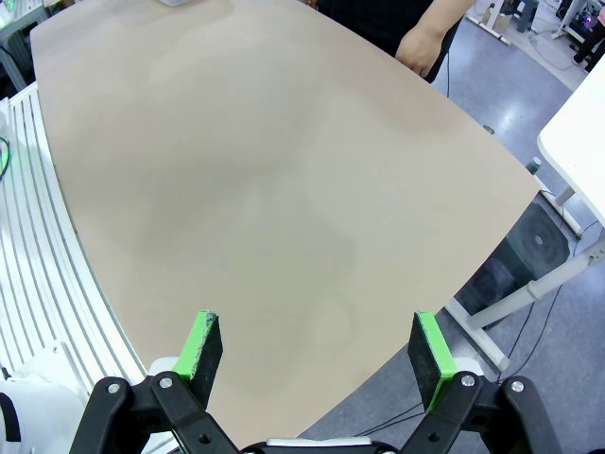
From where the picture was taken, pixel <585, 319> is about 124.1 cm away.
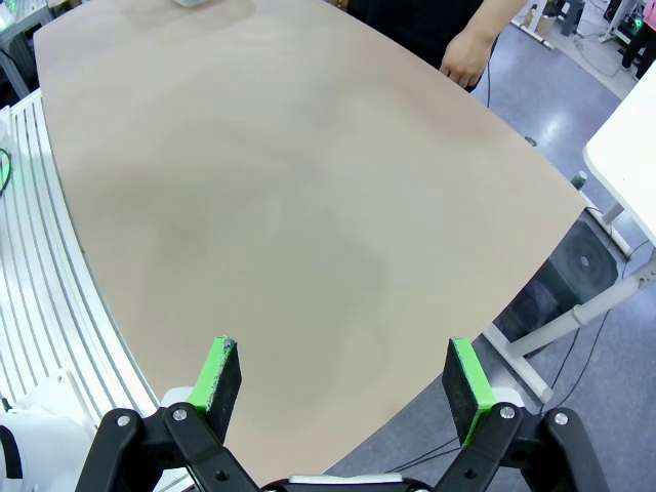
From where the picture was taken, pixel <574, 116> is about 192.1 cm away.
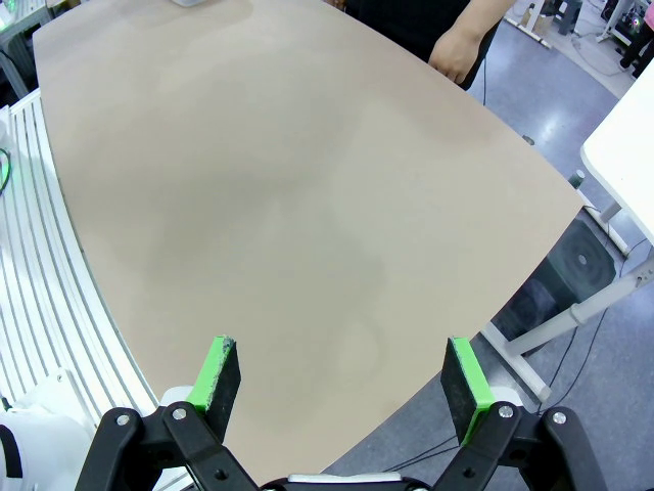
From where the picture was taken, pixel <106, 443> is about 7.5 cm away.
